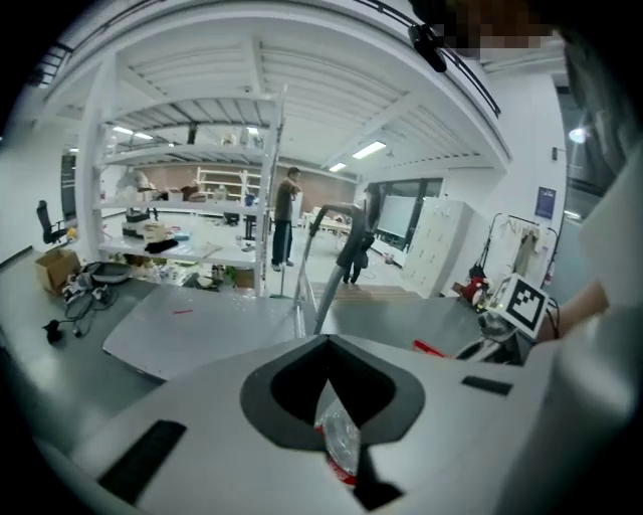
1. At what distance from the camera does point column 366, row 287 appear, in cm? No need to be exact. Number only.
231
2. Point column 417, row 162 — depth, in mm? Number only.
3217
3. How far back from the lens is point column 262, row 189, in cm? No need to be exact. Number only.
98
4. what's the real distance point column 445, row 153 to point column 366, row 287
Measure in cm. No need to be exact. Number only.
324
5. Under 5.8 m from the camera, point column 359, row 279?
yes
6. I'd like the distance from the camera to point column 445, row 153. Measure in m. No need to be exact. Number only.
2.27
